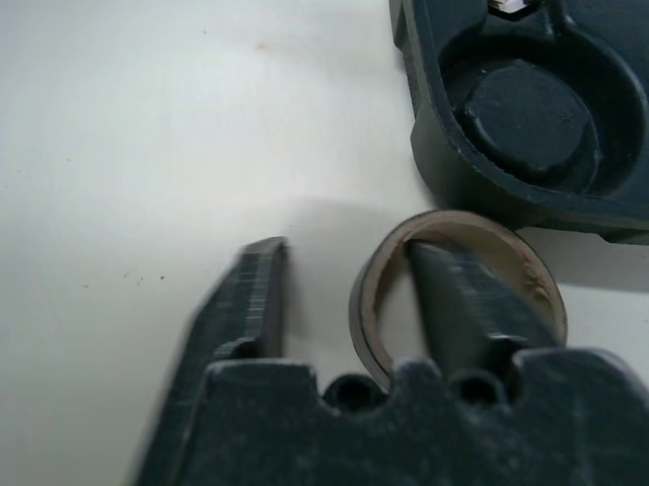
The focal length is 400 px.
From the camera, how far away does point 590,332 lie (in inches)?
4.13

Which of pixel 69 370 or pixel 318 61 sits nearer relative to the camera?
pixel 69 370

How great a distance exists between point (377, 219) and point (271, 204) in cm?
3.0

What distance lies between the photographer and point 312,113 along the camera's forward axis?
0.12 meters

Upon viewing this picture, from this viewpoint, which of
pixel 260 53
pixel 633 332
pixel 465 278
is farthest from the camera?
pixel 260 53

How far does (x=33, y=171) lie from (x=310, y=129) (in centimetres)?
7.9

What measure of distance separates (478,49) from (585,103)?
0.117 ft

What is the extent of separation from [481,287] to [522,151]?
4.6 cm

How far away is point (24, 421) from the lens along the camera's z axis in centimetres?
8.9

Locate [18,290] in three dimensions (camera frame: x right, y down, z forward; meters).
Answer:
(-0.076, 0.013, 0.099)

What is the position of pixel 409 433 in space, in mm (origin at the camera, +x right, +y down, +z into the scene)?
(11, 25, 51)

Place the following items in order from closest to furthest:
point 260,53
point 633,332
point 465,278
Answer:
1. point 465,278
2. point 633,332
3. point 260,53

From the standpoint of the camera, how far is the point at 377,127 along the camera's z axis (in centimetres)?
12.5

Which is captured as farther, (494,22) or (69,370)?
(494,22)

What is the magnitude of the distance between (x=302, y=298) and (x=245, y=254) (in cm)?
1.9

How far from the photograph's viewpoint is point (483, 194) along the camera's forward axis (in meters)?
0.10

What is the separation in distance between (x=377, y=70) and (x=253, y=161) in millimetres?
53

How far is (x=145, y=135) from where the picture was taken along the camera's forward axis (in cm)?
11.7

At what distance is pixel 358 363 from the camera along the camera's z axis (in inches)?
3.94

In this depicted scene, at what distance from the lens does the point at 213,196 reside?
0.369ft

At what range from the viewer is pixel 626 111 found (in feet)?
0.36

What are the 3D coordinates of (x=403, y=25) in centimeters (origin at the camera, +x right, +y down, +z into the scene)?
(2.7, -6.8, 12.7)
